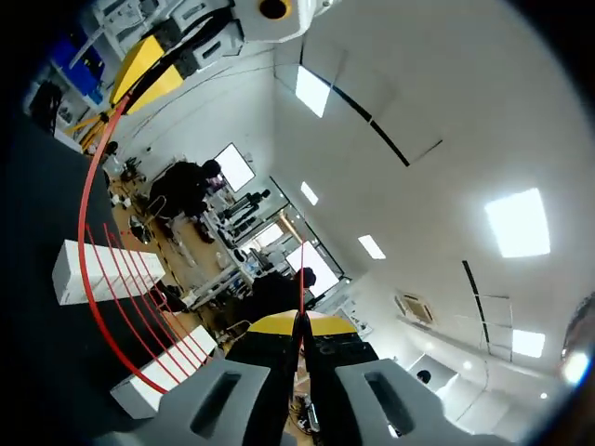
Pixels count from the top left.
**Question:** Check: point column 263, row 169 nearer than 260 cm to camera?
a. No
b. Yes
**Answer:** a

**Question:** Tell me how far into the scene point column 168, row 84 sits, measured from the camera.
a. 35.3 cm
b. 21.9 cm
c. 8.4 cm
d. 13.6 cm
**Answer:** c

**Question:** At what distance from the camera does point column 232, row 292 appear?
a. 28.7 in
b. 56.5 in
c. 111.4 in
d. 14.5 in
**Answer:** c

